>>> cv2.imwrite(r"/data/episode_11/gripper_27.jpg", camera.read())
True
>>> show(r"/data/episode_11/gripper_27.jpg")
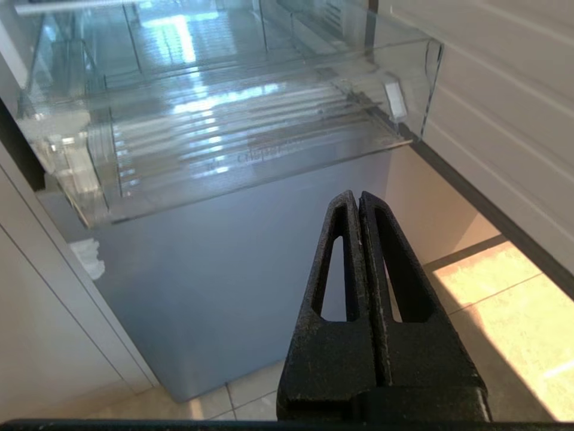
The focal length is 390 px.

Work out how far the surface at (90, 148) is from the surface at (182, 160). roughly 3.6 in
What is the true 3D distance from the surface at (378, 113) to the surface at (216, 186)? roughly 9.4 in
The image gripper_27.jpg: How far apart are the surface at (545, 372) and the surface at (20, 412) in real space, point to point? Approximately 56.8 in.
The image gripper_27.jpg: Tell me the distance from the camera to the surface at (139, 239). Around 28.2 in.
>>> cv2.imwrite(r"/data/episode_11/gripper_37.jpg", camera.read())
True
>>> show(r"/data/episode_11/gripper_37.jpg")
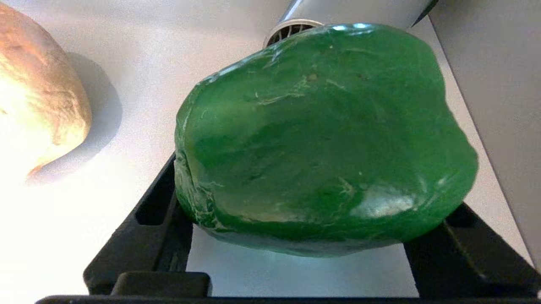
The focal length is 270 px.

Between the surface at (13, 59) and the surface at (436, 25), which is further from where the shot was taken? The surface at (436, 25) is the farther one.
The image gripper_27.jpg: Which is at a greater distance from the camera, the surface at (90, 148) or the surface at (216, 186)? The more distant is the surface at (216, 186).
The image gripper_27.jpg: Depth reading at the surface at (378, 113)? 20.5 in or so.
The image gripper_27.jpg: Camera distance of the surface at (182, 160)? I'd say 17.8 in.
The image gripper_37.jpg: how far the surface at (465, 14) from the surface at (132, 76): approx 7.7 in
